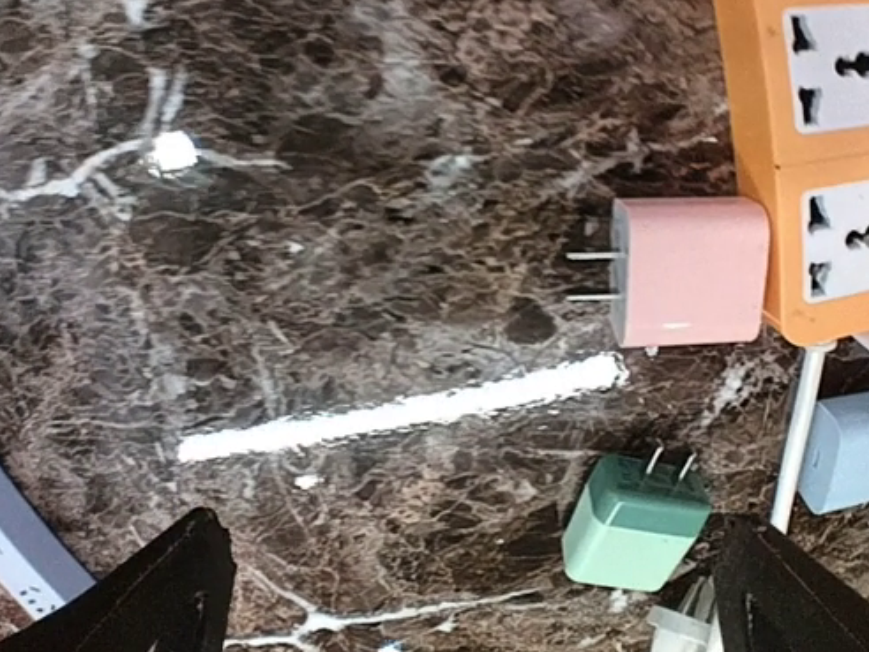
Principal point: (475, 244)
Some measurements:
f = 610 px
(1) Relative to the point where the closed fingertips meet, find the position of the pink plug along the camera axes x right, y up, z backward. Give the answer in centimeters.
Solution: (5.9, 4.9, -6.5)
